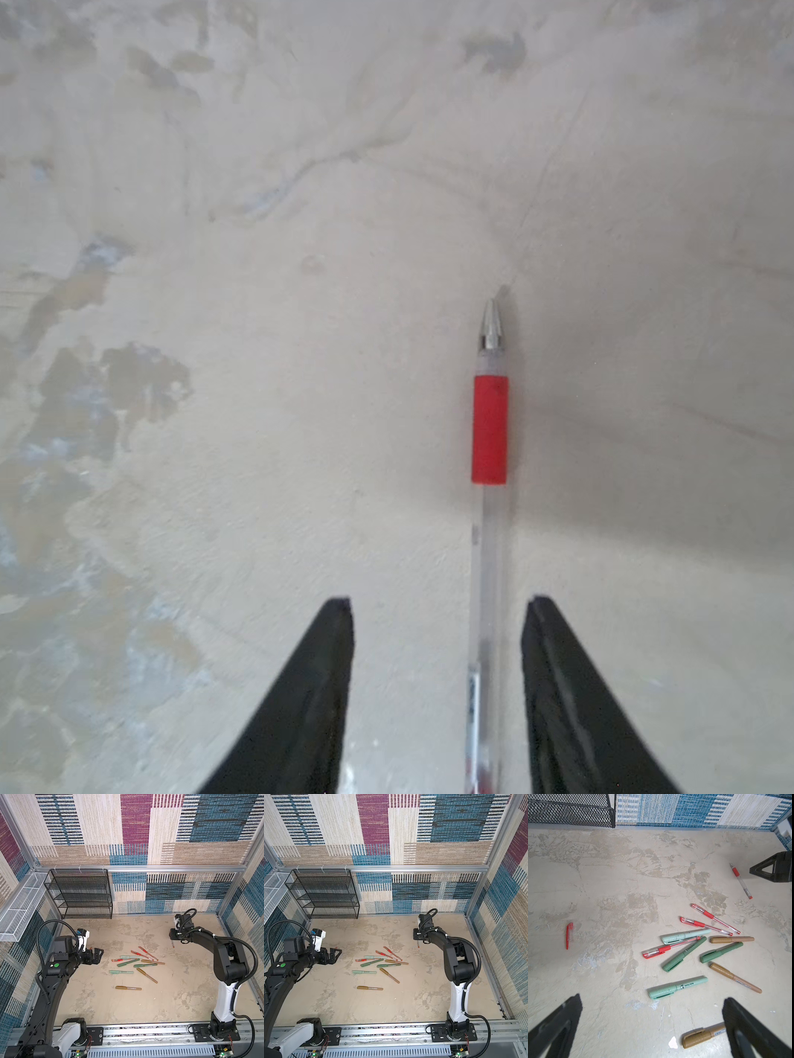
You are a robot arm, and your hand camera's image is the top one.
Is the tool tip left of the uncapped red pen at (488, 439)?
yes
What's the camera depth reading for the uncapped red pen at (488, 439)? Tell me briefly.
Depth: 14.8 cm.
